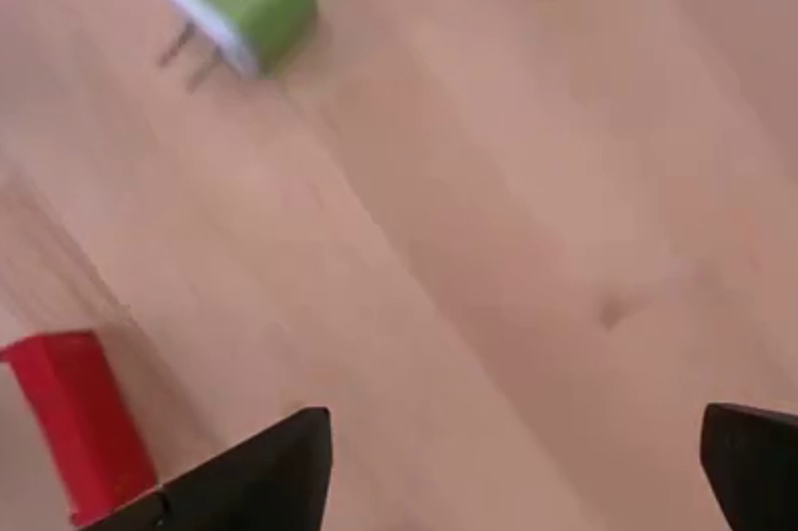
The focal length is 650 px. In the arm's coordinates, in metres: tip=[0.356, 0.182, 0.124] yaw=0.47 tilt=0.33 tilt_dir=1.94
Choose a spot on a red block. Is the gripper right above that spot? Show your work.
Red block: at (59, 365)
Spot straight below the gripper: (480, 364)
Gap right in the picture ~ -0.139 m
Gap up in the picture ~ 0.002 m
Picture right, in the arm's axes = (cos(yaw), sin(yaw)) = (cos(0.47), sin(0.47)) = (0.892, 0.453)
Picture up, in the arm's axes = (-sin(yaw), cos(yaw)) = (-0.453, 0.892)
Move = gap right * picture right + gap up * picture up = -0.139 * (0.892, 0.453) + 0.002 * (-0.453, 0.892) = (-0.125, -0.061) m
New position = tip + move = (0.356, 0.182) + (-0.125, -0.061) = (0.231, 0.121) m
Distance to move = sqrt((-0.125)**2 + (-0.061)**2) = 0.139 m
Lined up (within 0.02 m)? 0.139 >= 0.02, so no
